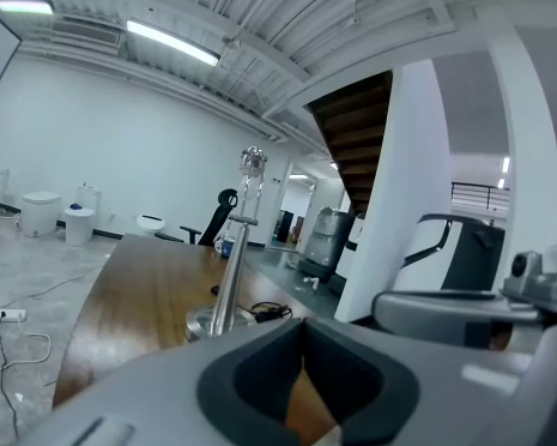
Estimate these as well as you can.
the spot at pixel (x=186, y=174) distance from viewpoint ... 269 centimeters.
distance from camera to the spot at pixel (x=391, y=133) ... 110 centimeters.
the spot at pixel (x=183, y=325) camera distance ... 33 centimeters.
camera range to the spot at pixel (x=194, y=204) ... 283 centimeters.
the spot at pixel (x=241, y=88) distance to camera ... 239 centimeters.
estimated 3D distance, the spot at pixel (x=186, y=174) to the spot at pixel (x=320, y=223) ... 219 centimeters.
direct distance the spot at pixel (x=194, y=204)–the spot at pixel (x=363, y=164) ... 269 centimeters.
